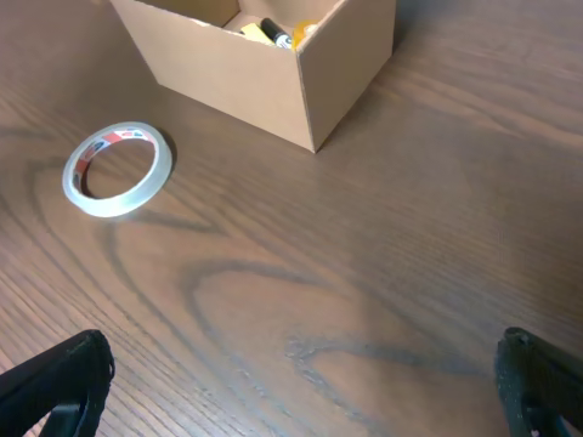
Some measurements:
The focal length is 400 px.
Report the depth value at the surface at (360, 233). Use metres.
Looks like 0.28 metres.

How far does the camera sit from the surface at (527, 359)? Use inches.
I'd estimate 3 inches.

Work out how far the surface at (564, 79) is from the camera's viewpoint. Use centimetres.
Approximately 32 centimetres.

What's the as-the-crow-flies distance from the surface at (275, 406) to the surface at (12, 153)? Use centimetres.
That's roughly 35 centimetres.

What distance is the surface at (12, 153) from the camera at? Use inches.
It's 15 inches away.

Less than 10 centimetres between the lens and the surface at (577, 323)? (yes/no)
no

